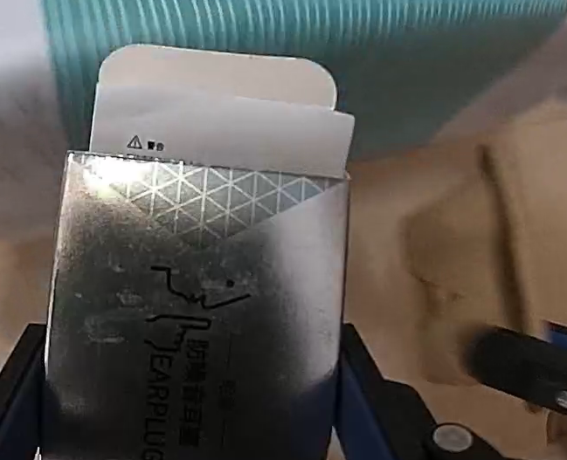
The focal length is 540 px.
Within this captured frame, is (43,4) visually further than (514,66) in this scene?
No

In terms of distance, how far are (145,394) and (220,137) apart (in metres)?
0.048

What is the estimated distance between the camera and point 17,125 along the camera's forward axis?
153 millimetres

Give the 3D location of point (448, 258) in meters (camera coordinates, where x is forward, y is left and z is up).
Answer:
(0.929, -0.296, -0.054)

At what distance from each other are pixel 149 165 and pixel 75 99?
0.079m

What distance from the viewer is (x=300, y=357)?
0.094 metres

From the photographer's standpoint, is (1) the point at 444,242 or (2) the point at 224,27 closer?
(2) the point at 224,27

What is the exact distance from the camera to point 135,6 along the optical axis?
14.6 cm

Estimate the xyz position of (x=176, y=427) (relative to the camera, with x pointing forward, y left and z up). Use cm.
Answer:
(8.9, 1.8, -3.5)

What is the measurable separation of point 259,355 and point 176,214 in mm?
29

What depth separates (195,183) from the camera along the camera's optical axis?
0.094 m

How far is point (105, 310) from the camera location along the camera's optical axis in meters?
0.089

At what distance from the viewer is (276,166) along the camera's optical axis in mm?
98

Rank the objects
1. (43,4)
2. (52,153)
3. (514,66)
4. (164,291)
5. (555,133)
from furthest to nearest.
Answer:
(555,133) → (514,66) → (52,153) → (43,4) → (164,291)

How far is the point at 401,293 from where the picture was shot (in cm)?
88.8

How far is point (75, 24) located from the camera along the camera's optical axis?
0.458 ft

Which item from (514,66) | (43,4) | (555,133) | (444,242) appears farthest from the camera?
(555,133)

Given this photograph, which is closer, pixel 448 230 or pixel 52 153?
pixel 52 153

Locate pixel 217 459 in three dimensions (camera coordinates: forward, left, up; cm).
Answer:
(9.0, 1.1, -4.1)

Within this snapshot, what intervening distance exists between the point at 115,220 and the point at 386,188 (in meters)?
0.862

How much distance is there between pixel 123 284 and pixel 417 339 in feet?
2.773

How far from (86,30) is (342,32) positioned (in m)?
0.086

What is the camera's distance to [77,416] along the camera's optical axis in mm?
86
